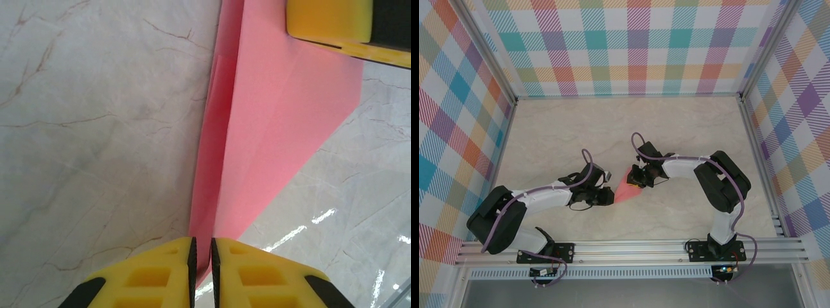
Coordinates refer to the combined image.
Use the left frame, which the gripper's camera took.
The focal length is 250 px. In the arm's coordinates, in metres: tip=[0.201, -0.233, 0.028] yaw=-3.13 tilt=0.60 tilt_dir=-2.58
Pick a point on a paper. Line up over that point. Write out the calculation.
Paper: pixel (276, 122)
Spot straight below the gripper: (187, 235)
Error right in the image ≈ 0.046 m
Error up in the image ≈ 0.045 m
Image right, in the arm's axes = (cos(yaw), sin(yaw)) = (cos(-3.13), sin(-3.13)) = (-1.000, -0.012)
Image up, in the arm's axes = (-sin(yaw), cos(yaw)) = (0.012, -1.000)
Move = error right × image right + error up × image up = 0.046 × (-1.000, -0.012) + 0.045 × (0.012, -1.000) = (-0.045, -0.046) m
Target = tip + move = (0.201, -0.233) + (-0.045, -0.046) = (0.156, -0.279) m
Length of the move = √((-0.045)² + (-0.046)²) = 0.064 m
Already lined up (within 0.02 m)? 0.064 ≥ 0.02, so no
